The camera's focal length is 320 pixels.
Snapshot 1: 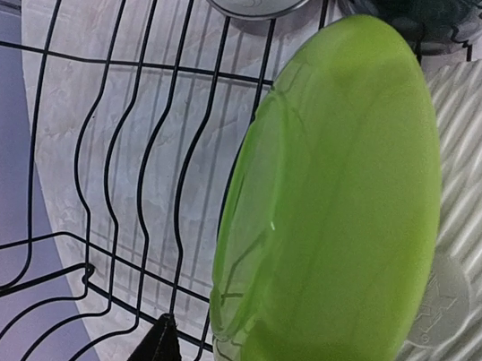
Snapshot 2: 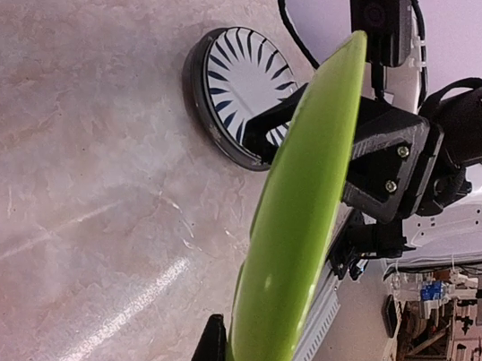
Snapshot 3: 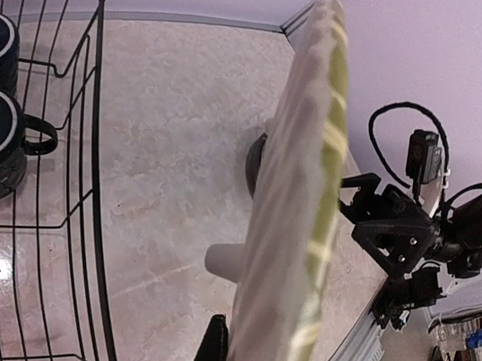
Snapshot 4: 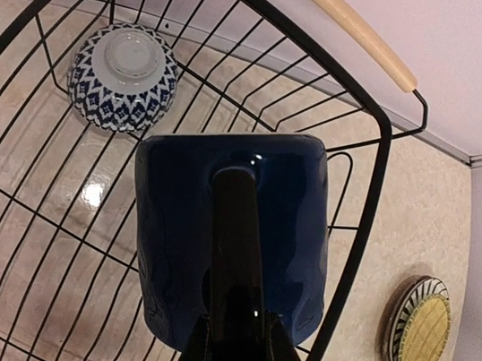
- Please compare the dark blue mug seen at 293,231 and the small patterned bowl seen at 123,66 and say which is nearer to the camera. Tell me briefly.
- That's the dark blue mug.
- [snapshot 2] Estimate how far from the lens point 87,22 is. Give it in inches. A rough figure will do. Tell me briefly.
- It's about 11 inches away.
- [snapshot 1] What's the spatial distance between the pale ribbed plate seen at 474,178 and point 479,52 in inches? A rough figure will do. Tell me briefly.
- roughly 4 inches
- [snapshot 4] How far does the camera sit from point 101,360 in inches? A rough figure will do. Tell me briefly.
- Roughly 11 inches.
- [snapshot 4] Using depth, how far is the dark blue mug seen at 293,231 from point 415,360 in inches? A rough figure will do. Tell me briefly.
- That's roughly 23 inches.
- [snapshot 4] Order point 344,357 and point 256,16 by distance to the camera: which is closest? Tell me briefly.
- Point 256,16, I think.
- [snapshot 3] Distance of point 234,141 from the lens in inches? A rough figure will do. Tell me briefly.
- The depth is 21 inches.
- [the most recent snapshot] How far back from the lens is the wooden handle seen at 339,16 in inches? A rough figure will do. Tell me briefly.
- 9 inches or so.
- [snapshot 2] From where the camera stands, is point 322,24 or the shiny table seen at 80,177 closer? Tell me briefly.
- the shiny table seen at 80,177
